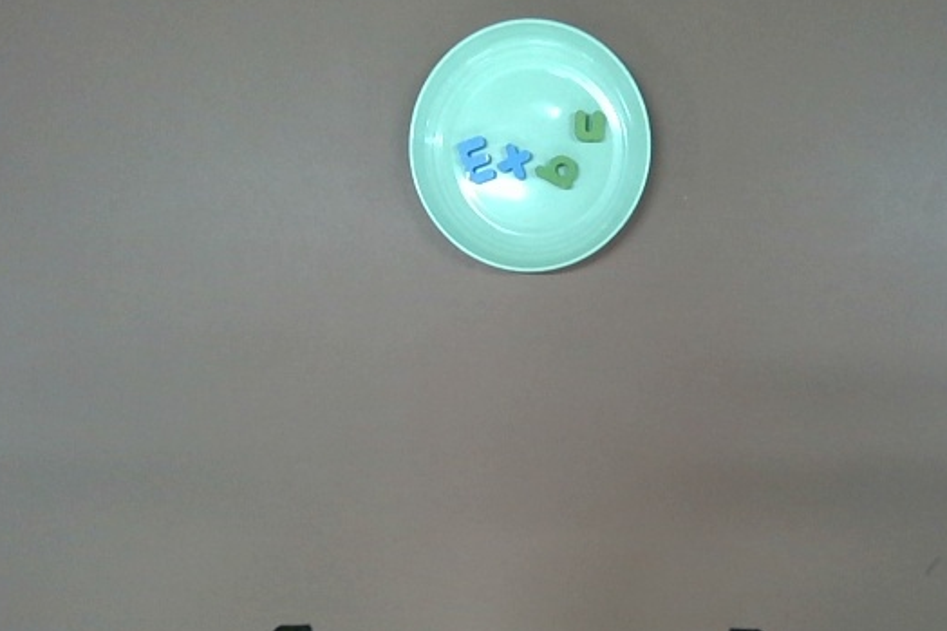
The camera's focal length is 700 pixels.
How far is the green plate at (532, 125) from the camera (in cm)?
55.4
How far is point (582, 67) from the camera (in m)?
0.57
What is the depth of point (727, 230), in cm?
60.3
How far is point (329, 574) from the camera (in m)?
0.68
